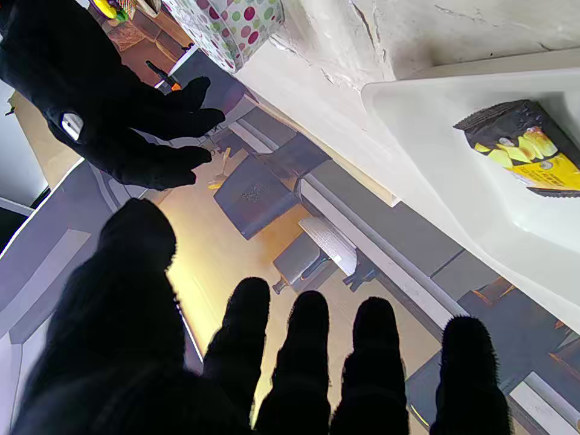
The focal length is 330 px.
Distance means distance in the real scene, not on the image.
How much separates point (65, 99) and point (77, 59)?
3.2cm

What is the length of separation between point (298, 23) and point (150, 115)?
0.19m

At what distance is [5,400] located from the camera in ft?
2.72

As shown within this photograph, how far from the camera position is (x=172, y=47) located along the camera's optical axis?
2.34m

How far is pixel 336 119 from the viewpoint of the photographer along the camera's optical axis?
0.53 metres

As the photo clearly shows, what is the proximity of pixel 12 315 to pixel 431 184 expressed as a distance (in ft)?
3.96

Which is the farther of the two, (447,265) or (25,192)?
(25,192)

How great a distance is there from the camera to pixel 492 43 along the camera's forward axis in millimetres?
181

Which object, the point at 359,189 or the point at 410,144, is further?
the point at 359,189

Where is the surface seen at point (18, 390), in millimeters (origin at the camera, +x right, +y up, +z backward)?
(-703, -448, -825)

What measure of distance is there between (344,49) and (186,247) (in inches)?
21.81

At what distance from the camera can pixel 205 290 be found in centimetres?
67.1

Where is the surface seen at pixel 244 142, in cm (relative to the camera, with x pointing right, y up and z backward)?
(-11.2, 18.4, -81.3)

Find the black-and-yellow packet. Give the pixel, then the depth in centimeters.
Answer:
(528, 150), 18.1 centimeters

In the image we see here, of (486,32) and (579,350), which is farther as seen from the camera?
(579,350)

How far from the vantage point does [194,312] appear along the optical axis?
65.8cm

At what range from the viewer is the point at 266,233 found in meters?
0.67

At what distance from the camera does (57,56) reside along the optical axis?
0.795ft

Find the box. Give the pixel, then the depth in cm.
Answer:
(232, 28), 33.6 cm
